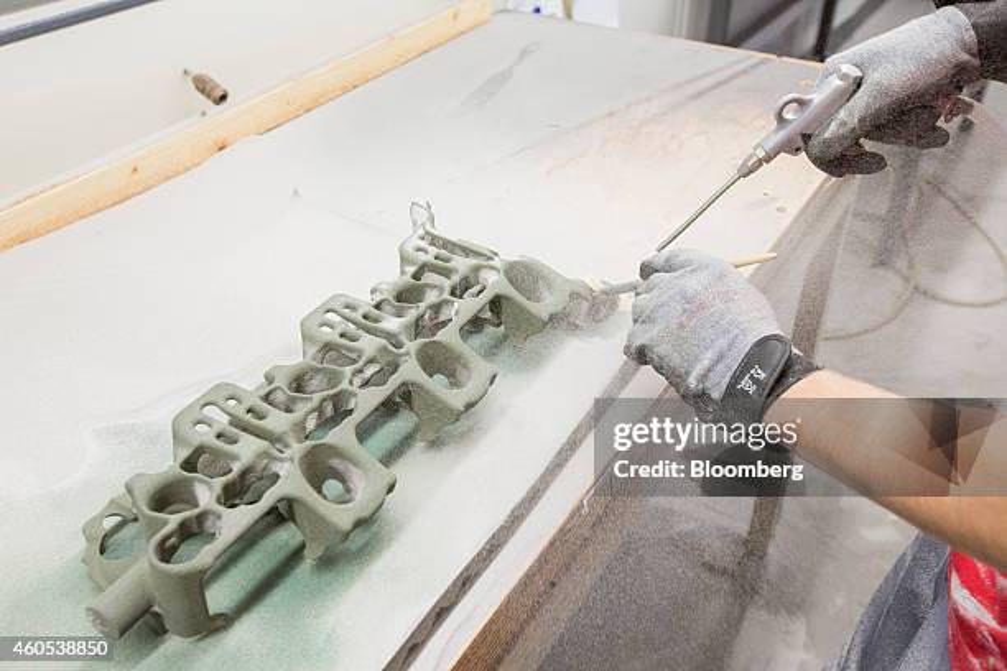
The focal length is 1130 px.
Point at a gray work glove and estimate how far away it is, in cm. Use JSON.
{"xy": [711, 336], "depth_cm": 83.6}
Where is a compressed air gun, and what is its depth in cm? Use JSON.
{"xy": [788, 130], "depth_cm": 99.2}
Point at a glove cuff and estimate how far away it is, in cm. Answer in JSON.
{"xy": [762, 379], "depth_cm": 80.5}
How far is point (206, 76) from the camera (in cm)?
123.0
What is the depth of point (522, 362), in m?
0.919
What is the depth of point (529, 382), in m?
0.901
